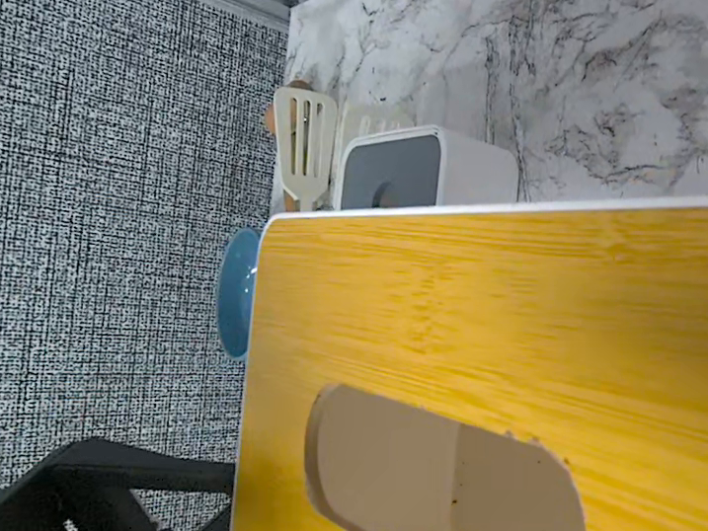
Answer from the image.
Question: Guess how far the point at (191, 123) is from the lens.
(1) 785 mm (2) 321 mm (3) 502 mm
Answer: (1)

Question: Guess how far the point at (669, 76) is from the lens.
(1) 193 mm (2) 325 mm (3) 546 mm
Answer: (2)

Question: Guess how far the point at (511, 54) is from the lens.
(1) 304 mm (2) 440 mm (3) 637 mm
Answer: (2)

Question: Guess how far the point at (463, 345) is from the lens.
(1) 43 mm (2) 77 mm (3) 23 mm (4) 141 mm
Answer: (4)

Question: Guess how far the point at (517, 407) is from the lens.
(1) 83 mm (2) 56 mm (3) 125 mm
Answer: (3)

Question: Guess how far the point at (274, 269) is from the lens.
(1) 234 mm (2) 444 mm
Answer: (1)

